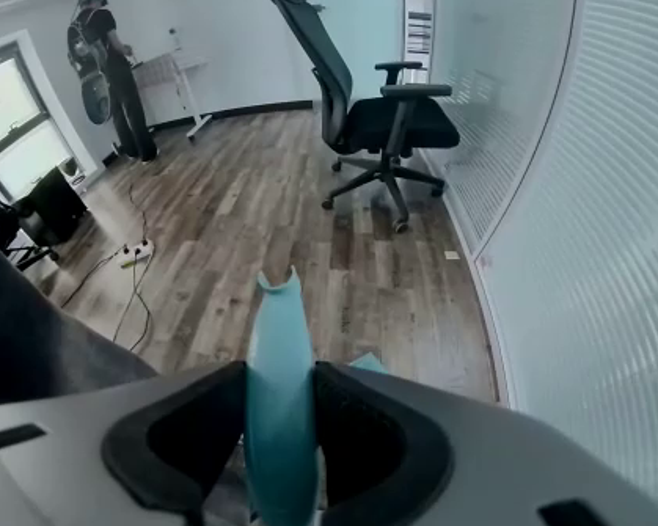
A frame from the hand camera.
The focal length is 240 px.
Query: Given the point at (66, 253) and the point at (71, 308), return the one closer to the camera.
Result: The point at (71, 308)
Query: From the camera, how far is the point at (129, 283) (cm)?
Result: 97.4 cm
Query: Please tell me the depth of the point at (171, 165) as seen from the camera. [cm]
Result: 177.0 cm
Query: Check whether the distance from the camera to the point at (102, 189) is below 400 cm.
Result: Yes
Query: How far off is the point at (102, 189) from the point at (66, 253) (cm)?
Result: 93.2 cm
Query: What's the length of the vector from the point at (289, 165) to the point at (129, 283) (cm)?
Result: 130.5 cm
